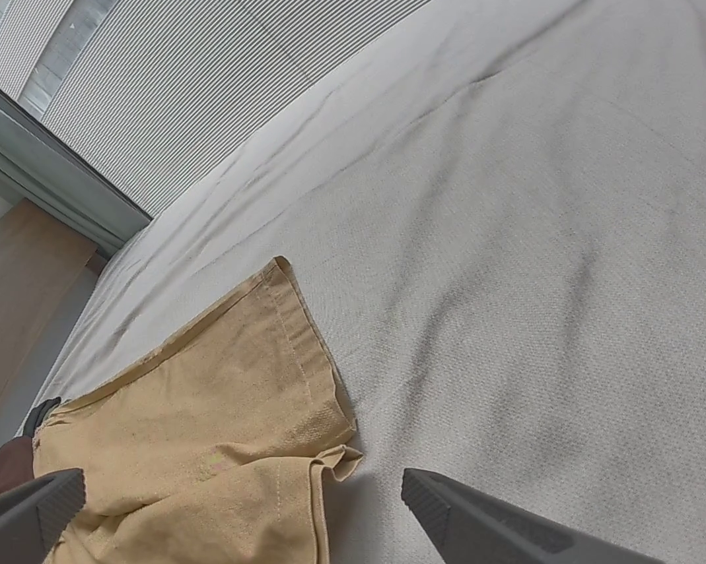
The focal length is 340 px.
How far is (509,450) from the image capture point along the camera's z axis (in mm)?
151

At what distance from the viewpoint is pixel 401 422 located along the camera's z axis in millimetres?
189

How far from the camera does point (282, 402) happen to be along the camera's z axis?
0.23 metres

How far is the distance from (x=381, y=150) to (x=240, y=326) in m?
0.27

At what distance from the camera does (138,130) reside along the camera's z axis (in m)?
0.98

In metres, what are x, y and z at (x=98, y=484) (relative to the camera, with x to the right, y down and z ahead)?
(-0.220, 0.189, 0.221)

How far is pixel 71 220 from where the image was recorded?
1065mm

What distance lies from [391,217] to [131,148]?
116.1cm

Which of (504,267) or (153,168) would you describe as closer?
(504,267)

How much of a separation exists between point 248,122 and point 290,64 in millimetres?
228

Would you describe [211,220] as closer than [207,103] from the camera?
Yes

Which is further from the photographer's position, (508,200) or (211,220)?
(211,220)

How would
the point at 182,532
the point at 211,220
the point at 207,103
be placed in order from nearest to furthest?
the point at 182,532, the point at 211,220, the point at 207,103

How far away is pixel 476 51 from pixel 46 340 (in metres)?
1.35

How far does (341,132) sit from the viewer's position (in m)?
0.53

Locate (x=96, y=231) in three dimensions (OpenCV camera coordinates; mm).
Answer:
(-1037, -230, 1140)

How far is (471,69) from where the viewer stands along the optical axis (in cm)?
41.5

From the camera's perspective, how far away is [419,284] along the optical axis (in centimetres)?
24.8

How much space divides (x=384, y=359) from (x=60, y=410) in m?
0.50

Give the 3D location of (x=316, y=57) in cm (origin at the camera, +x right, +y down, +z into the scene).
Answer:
(-7.2, -66.1, 92.2)

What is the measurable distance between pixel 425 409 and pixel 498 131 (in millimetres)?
255

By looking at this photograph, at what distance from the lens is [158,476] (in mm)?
211

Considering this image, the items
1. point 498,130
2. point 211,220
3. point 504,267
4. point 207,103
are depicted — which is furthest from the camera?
point 207,103
